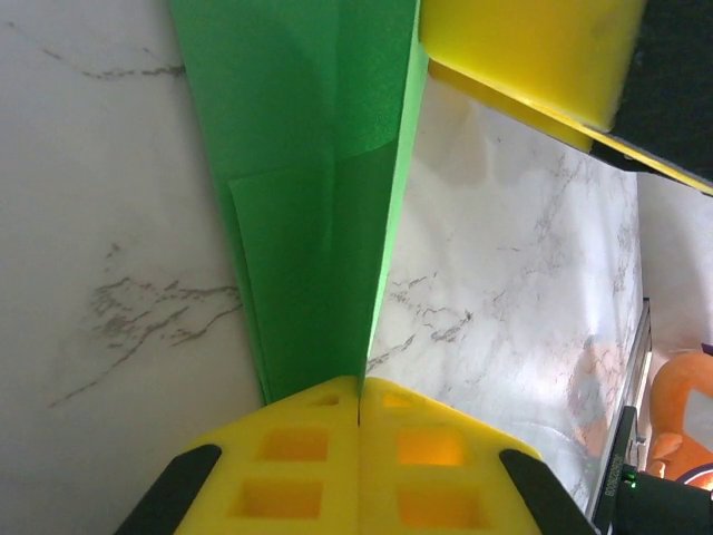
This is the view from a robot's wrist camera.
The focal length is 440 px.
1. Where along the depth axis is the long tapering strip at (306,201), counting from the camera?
0.091 metres
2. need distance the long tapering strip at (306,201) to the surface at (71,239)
0.044 metres
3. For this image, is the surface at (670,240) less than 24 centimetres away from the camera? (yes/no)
No
